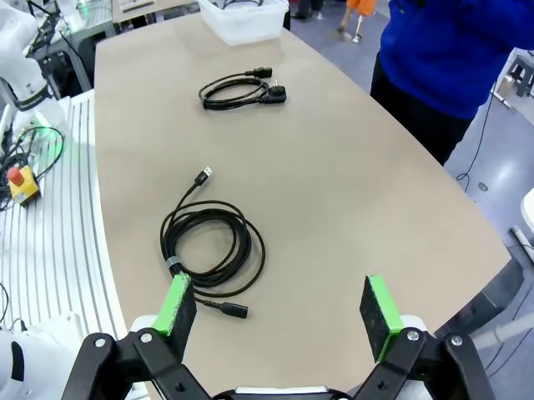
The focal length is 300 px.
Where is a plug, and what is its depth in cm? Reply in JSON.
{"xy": [275, 96], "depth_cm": 59.2}
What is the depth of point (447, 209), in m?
0.46
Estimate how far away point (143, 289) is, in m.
0.38
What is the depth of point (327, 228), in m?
0.44
